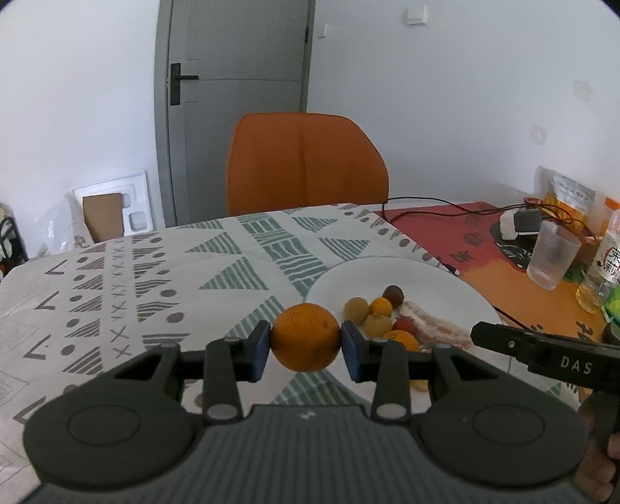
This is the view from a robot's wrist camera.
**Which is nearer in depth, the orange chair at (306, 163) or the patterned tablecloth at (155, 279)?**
The patterned tablecloth.

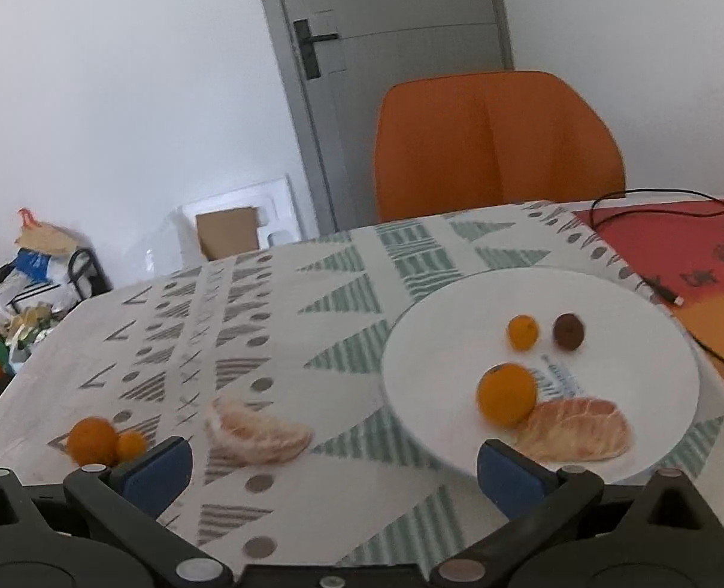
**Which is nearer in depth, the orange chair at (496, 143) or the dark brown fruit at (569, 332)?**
The dark brown fruit.

